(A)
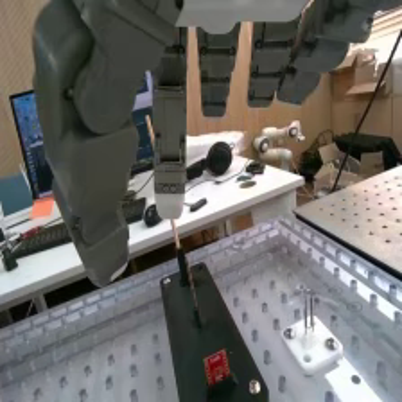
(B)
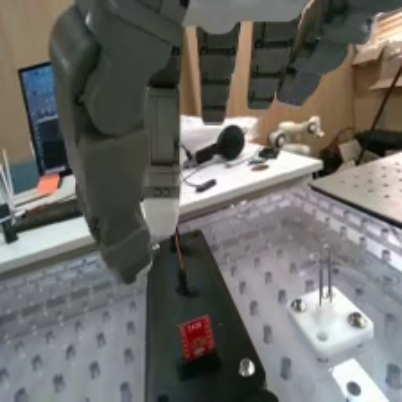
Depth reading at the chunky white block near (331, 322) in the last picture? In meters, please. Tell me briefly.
0.158 metres from the camera.
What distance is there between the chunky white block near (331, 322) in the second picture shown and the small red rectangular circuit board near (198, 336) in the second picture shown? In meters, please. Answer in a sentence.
My estimate is 0.086 metres.
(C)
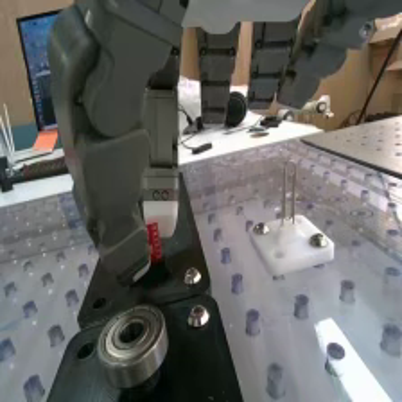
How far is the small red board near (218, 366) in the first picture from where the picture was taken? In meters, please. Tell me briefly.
About 0.202 metres.
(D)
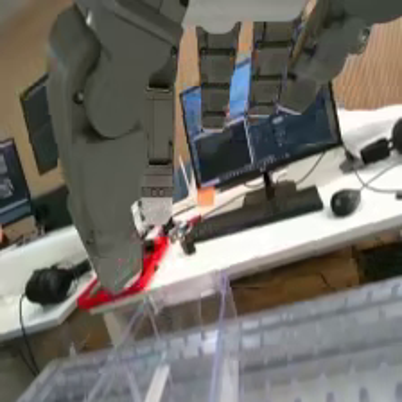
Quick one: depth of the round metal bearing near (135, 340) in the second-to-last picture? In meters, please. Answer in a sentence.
The camera is 0.084 metres from the round metal bearing near (135, 340) in the second-to-last picture.
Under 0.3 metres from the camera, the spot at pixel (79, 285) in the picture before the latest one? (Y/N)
Y
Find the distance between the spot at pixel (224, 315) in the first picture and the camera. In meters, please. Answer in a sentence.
I'd estimate 0.270 metres.
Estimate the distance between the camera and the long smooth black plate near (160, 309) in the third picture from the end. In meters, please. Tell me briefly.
Approximately 0.200 metres.
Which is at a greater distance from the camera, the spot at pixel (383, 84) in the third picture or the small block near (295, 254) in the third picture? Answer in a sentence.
The more distant is the spot at pixel (383, 84) in the third picture.
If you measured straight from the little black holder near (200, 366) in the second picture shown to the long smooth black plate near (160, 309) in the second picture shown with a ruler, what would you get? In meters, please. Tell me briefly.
roughly 0.063 metres
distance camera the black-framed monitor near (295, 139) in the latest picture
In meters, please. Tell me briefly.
About 0.883 metres.
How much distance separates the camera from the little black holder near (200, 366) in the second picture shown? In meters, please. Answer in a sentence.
I'd estimate 0.147 metres.
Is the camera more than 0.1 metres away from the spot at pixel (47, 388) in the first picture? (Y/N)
Y
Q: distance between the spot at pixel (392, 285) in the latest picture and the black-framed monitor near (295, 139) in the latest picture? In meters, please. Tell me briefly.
Close to 0.666 metres.
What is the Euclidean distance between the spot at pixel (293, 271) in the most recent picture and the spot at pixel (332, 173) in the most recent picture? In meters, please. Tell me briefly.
Around 0.924 metres.
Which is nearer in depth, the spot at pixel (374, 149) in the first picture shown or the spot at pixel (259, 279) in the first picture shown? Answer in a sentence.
The spot at pixel (259, 279) in the first picture shown is in front.
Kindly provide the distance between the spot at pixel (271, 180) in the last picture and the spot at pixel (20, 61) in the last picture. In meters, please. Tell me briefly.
Straight line: 3.064 metres.
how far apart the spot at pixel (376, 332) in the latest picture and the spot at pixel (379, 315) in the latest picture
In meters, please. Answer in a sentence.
I get 0.023 metres.
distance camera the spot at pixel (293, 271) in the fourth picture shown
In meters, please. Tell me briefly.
Maybe 1.724 metres.
